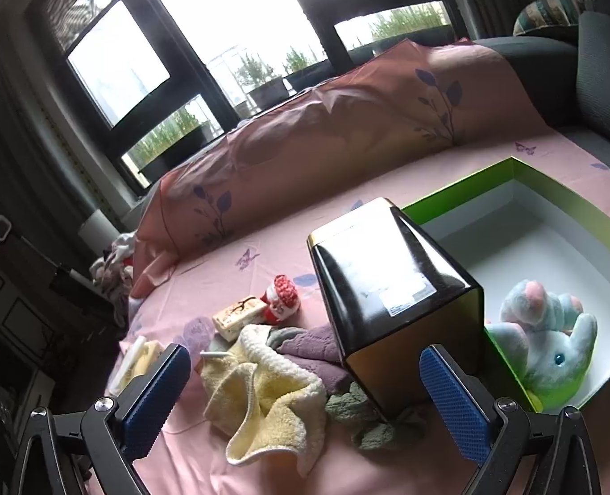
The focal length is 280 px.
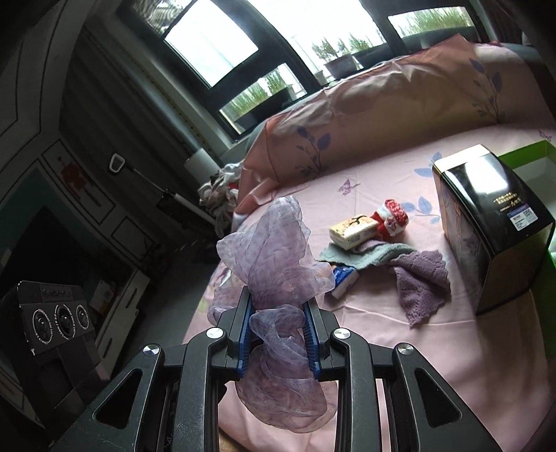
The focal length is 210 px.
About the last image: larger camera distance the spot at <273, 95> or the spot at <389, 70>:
the spot at <273, 95>
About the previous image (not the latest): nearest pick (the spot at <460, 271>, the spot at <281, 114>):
the spot at <460, 271>
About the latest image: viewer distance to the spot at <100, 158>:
1479 mm
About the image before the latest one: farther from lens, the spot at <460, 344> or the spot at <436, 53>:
the spot at <436, 53>
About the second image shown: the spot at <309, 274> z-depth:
104 mm
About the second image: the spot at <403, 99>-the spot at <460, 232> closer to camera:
the spot at <460, 232>
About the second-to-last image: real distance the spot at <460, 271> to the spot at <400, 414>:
134 mm
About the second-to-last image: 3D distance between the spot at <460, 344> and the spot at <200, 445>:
314 mm
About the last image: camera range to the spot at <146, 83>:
948 mm
